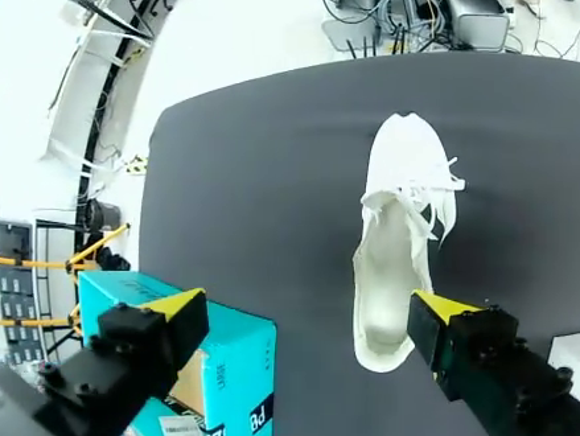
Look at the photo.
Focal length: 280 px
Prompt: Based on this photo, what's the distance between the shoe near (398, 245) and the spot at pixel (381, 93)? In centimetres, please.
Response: Approx. 22.9 cm.

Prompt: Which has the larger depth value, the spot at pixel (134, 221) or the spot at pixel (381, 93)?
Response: The spot at pixel (134, 221).

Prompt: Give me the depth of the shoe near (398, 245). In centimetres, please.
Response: Approx. 25.2 cm.

